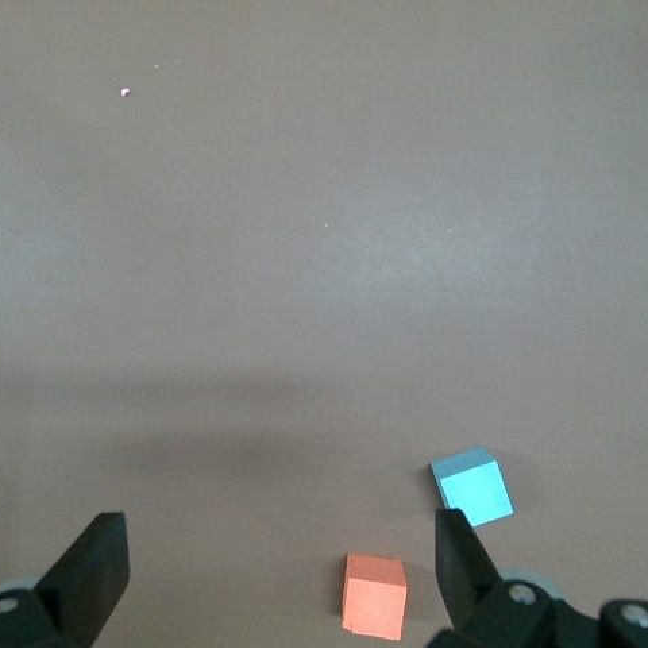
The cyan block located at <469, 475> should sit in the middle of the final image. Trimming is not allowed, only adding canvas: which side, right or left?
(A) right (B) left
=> (A) right
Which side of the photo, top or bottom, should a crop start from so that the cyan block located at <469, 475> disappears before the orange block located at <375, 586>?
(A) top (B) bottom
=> (A) top
